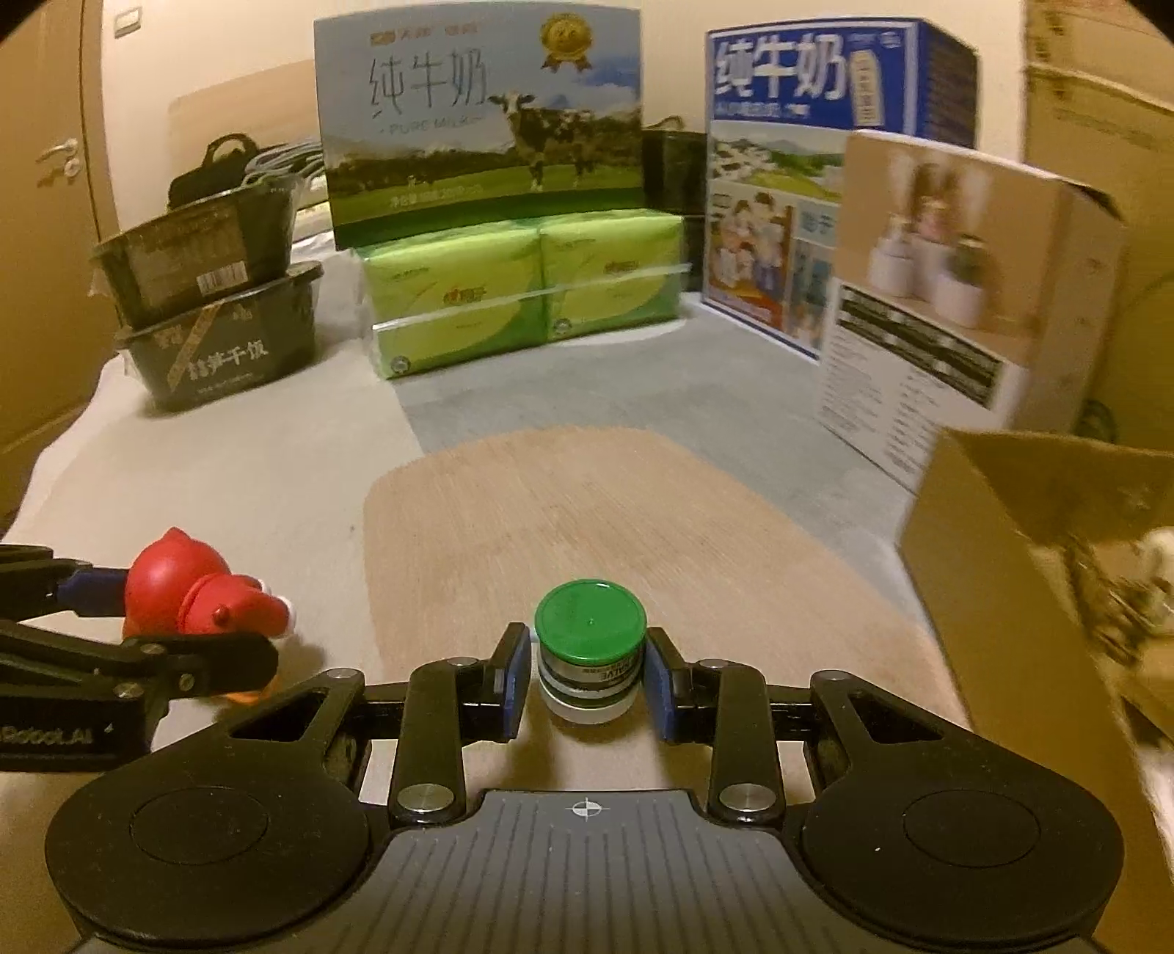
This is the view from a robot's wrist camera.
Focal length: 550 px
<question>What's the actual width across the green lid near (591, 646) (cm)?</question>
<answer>around 2.6 cm</answer>
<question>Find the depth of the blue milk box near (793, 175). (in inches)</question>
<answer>around 13.6 in</answer>
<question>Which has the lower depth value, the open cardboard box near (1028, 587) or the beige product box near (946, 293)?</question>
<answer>the open cardboard box</answer>
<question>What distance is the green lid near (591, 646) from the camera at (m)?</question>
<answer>around 0.122 m</answer>
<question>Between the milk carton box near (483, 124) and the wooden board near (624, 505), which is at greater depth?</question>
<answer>the milk carton box</answer>
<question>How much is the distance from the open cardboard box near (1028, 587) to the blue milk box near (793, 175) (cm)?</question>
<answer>around 35.6 cm</answer>
